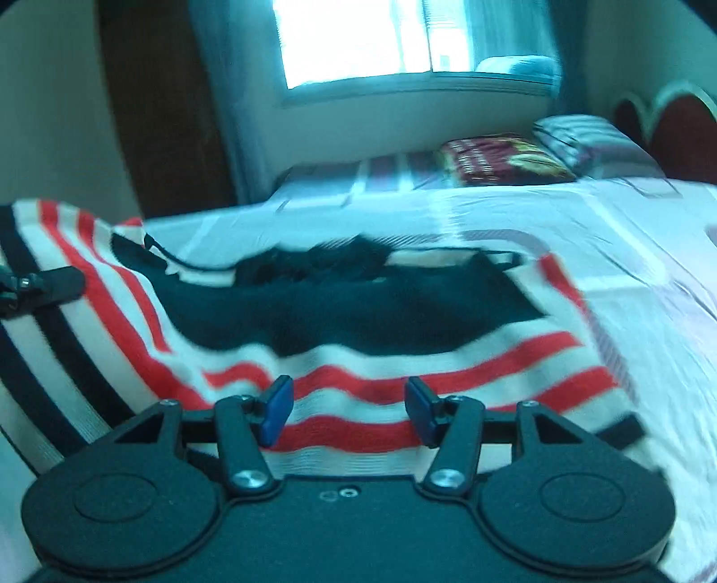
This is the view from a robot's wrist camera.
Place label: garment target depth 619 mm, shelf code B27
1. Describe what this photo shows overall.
A black gripper is held over a bed with a pale patterned sheet, where a knitted garment with dark, red and white stripes is spread out. Behind it are cushions or pillows, a bright window with blue curtains, and a dark brown panel that may be a door or wardrobe.
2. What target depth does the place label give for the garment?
619 mm
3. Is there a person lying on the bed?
No, nobody is.
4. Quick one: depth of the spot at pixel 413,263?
30.1 cm.
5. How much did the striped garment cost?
The photo can't tell us what the garment cost.
